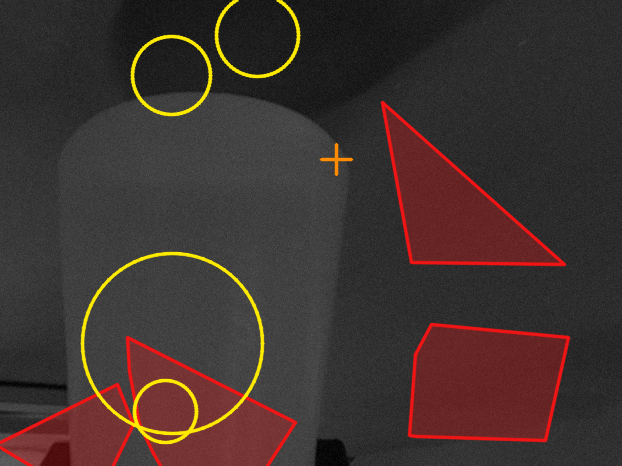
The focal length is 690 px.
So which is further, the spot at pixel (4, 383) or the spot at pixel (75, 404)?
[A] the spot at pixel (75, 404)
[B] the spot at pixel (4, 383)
B
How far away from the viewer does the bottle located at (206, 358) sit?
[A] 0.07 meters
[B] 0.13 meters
B
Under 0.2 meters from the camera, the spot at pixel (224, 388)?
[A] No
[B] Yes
B
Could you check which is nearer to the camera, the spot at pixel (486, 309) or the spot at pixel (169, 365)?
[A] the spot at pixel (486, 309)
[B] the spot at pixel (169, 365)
B
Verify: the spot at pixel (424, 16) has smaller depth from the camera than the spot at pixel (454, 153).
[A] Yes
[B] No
A
